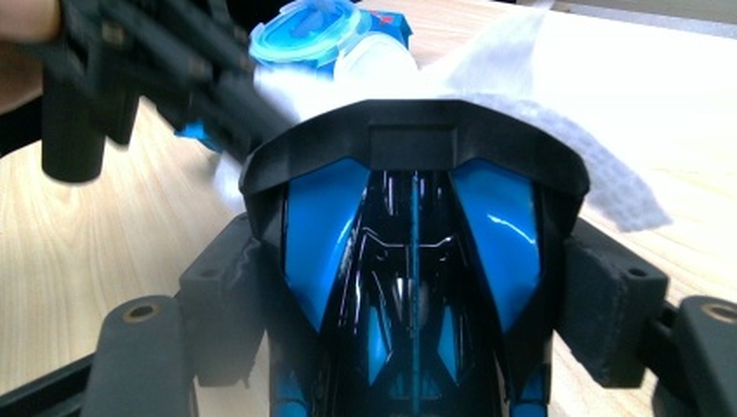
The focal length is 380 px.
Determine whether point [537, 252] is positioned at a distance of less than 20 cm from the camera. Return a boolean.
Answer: True
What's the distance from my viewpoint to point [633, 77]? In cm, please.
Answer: About 30.9 cm
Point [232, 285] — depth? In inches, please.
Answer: About 2.6 in
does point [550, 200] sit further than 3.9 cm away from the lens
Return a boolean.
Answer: True
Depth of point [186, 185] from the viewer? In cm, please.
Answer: About 32.0 cm
